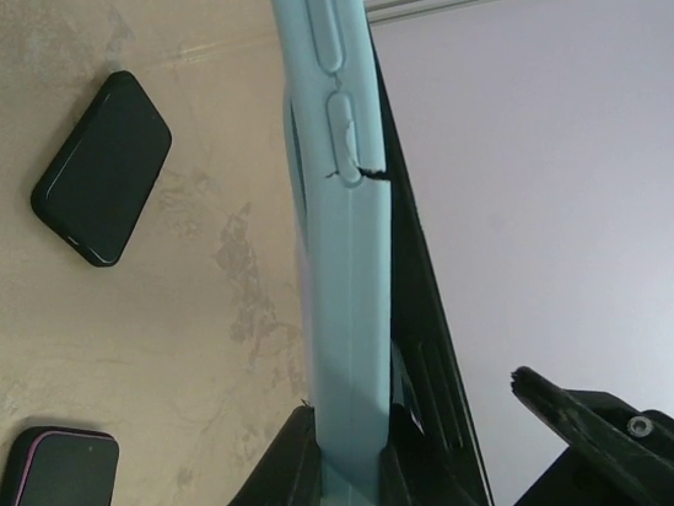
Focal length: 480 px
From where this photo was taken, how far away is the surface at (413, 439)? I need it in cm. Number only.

7.5

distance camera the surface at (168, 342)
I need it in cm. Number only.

41.9

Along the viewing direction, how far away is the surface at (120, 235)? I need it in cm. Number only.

35.8

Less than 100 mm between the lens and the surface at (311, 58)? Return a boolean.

True

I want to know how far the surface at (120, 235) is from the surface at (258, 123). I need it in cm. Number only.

33.8

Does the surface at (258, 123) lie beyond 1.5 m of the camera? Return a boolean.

False

